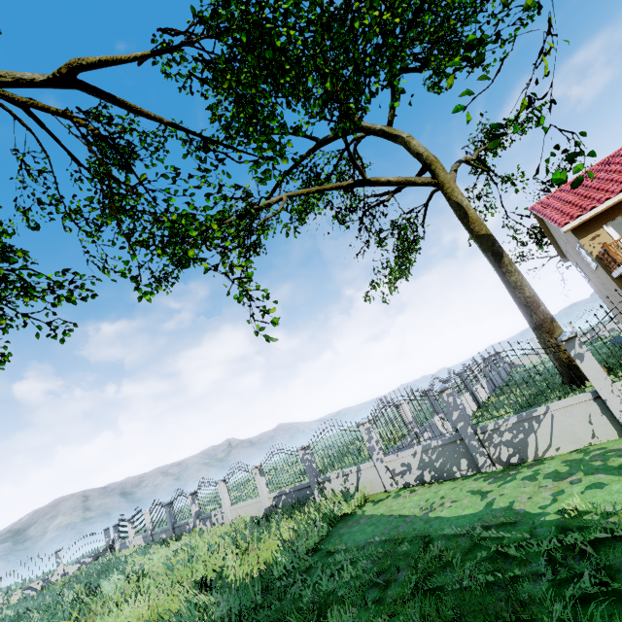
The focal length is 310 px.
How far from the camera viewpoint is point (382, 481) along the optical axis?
34.0 ft

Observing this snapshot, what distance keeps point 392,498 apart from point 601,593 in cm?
655

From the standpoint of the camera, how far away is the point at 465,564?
4.70m

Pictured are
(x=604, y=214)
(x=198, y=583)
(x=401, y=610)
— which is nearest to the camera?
(x=401, y=610)

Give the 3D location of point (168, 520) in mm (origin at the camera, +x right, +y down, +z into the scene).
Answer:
(-8763, 12890, 19141)

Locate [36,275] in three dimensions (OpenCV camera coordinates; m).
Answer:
(-8.33, -1.08, 9.44)

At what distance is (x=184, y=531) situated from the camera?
17812 mm

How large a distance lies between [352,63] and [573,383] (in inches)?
590

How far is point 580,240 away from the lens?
592 inches

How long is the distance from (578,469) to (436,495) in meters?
3.19

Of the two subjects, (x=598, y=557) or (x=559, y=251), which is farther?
(x=559, y=251)

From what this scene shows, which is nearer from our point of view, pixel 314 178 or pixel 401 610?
pixel 401 610

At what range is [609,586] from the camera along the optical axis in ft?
10.8

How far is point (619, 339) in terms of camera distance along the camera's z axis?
75.7 feet

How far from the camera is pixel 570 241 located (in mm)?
17391

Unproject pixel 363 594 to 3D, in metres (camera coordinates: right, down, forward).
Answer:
(0.86, 4.62, 5.07)

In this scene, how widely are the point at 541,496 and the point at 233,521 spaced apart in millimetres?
14354

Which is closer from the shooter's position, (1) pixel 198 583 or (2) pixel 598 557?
(2) pixel 598 557

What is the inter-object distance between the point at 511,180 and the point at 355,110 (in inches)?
899

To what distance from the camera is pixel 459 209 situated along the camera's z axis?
16188 millimetres

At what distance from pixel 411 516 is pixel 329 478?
491 centimetres

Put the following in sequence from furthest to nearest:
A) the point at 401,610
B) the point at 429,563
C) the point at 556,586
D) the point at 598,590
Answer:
the point at 429,563, the point at 401,610, the point at 556,586, the point at 598,590

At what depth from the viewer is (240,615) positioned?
5.88 meters
